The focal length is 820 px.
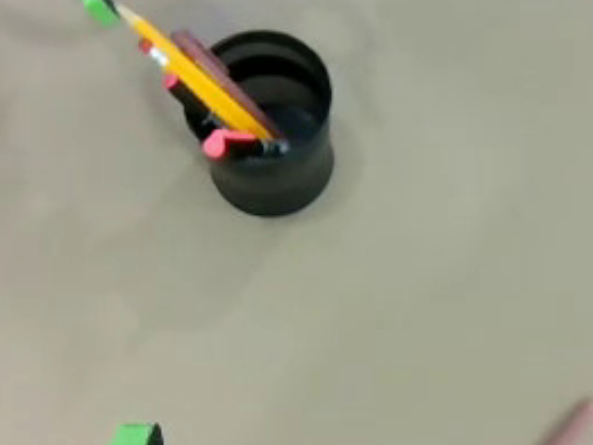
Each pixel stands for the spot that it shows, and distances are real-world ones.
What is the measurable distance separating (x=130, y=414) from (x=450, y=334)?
0.206 m

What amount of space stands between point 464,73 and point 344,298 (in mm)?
178

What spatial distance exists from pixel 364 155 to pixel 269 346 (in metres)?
0.140

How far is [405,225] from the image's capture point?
52.6cm

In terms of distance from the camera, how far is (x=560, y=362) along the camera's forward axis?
1.621 ft

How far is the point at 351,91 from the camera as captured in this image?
21.92 inches

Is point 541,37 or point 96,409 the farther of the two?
point 541,37

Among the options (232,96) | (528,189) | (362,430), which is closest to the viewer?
(232,96)

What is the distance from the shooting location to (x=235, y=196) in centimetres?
51.3

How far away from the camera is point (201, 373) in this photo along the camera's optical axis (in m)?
0.506

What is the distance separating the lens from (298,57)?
46.8cm

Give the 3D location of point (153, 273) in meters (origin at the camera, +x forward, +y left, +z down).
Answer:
(0.526, 0.092, 0.033)

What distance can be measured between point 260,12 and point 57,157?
17.6cm

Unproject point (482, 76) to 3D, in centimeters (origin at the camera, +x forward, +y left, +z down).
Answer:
(55.5, -12.8, -10.2)

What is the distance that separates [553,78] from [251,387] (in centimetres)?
29.4

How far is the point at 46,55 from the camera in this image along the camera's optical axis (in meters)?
0.579

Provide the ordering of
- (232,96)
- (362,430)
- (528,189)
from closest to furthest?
(232,96)
(362,430)
(528,189)

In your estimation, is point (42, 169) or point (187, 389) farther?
point (42, 169)

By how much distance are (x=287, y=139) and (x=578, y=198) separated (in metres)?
0.196

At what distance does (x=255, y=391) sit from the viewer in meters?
0.501

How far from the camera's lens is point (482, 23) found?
0.567 metres

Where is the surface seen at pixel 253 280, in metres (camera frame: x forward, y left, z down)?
(0.522, 0.028, 0.037)

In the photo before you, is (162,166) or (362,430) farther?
(162,166)
